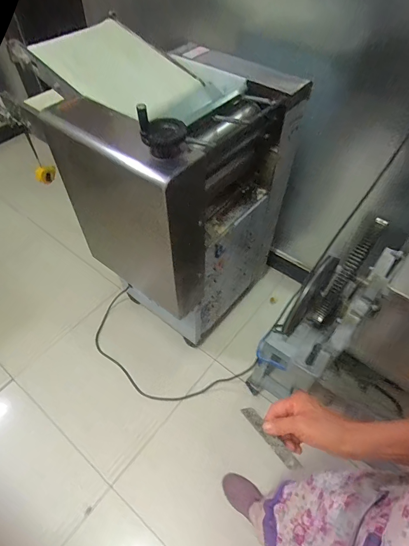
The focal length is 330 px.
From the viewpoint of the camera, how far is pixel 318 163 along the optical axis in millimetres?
1353

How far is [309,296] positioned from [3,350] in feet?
4.520

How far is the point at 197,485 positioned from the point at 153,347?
55.6cm

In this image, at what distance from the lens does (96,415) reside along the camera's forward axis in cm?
128.1

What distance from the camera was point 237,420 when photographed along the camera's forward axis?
49.31 inches

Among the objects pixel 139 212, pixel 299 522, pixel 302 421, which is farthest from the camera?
pixel 139 212

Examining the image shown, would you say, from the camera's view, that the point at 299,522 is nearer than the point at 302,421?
No

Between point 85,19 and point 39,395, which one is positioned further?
point 85,19

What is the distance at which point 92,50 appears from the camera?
0.977m

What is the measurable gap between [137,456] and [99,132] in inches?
42.44

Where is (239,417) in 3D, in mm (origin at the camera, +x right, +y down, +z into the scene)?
(135, 559, 1261)

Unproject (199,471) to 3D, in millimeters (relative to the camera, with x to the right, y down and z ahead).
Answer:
(-19, 699, 1138)

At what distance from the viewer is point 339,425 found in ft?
1.334

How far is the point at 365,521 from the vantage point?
1.292 feet

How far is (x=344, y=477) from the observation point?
0.546 metres

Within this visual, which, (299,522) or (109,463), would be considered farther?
(109,463)

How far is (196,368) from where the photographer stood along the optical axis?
4.581ft

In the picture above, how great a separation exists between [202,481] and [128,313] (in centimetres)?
75.9

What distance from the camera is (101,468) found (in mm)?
1160

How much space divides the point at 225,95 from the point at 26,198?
1495mm

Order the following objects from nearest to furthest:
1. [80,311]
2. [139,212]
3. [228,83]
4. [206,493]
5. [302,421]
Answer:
1. [302,421]
2. [139,212]
3. [228,83]
4. [206,493]
5. [80,311]

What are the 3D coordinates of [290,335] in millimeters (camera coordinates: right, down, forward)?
(277, 203, 1056)

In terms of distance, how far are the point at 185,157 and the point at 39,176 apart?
100.5 centimetres
